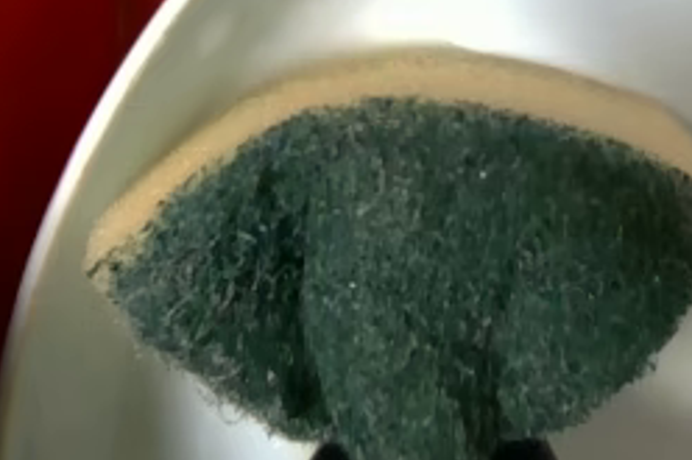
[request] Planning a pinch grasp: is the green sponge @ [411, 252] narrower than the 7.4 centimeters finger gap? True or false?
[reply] true
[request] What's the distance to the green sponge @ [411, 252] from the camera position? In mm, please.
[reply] approx. 84 millimeters
